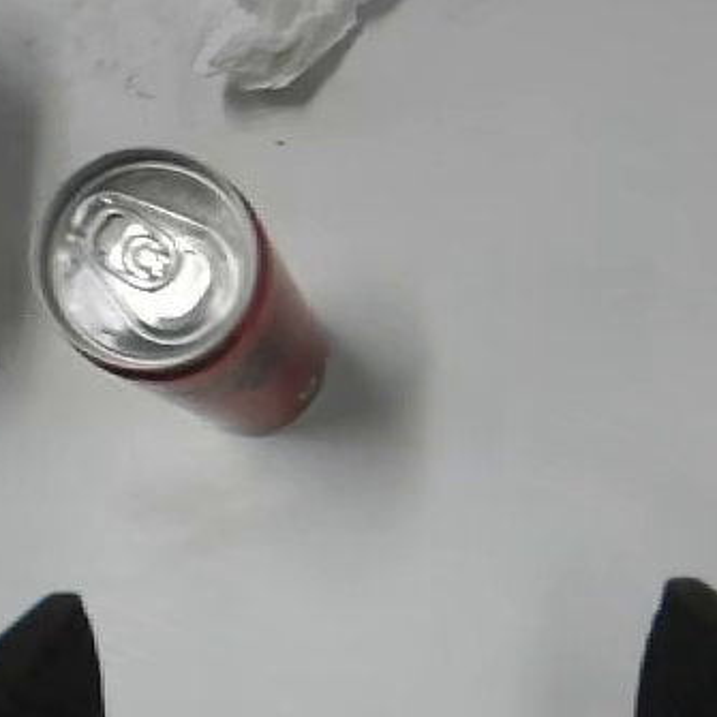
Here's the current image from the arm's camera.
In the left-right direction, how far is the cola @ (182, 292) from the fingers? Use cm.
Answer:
4.1 cm left
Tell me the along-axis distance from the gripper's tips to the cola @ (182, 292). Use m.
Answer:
0.137 m
